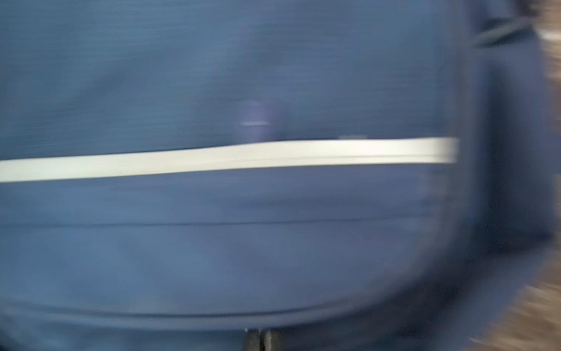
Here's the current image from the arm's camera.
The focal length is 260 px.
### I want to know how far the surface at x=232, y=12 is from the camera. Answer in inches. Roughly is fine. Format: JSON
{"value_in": 4}

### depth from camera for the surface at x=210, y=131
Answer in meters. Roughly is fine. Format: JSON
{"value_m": 0.10}

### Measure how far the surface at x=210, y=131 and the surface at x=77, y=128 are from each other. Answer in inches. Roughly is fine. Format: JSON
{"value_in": 2}

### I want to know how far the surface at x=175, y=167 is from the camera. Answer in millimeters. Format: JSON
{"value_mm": 99}

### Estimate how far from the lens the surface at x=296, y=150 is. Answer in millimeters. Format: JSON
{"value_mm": 104}

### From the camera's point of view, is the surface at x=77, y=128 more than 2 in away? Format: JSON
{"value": true}

